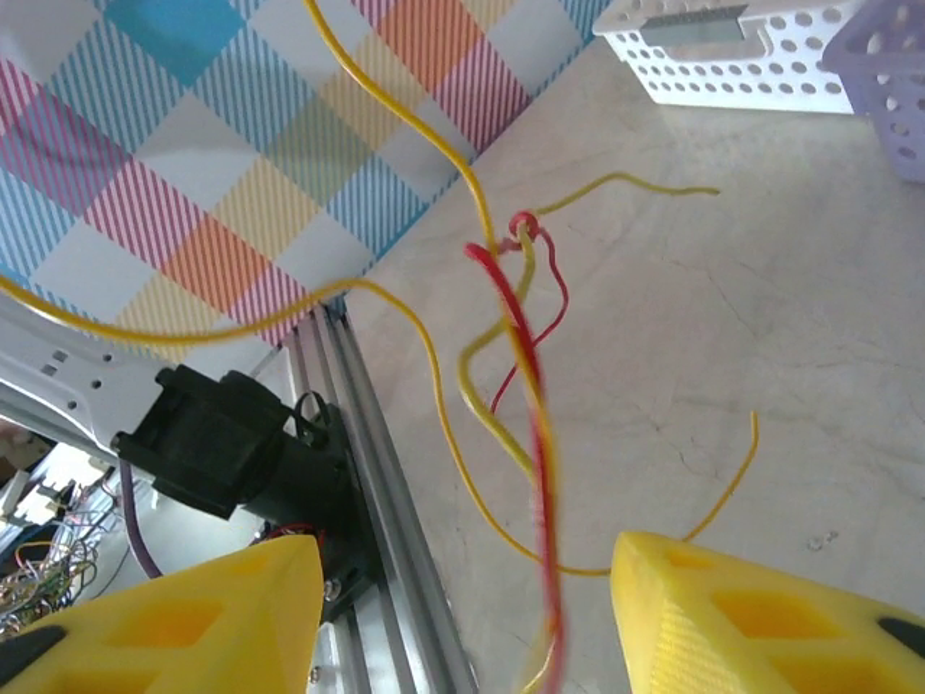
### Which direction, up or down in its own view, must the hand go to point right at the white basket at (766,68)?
up

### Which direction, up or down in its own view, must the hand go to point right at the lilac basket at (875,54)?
up

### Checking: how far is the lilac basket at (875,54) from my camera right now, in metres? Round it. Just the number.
0.22

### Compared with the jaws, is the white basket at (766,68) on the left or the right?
right

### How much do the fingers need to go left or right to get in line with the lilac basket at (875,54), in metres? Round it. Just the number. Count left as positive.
-0.16

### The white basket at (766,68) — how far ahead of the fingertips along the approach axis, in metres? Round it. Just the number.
0.30

